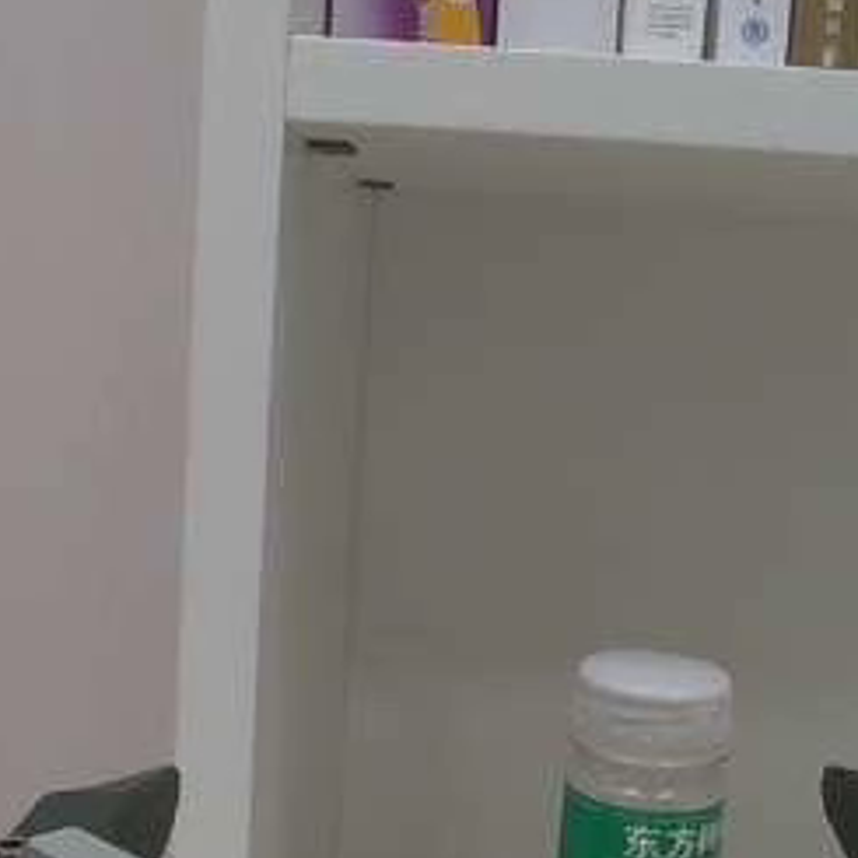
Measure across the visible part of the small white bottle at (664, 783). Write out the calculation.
Real span ≈ 3.9 cm
Edges: (564, 776), (724, 788)
Span in pixels = √((724 − 564)² + (788 − 776)²) = 160 px
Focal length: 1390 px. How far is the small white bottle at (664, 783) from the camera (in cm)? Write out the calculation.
Distance = focal length × real span / span in pixels = 1390 × 3.9 / 160 = 33.9 cm
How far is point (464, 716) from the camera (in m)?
0.557
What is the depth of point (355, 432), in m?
0.519
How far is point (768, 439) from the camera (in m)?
0.538
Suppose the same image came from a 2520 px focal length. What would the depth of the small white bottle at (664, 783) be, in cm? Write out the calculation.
Distance = focal length × real span / span in pixels = 2520 × 3.9 / 160 = 61.4 cm
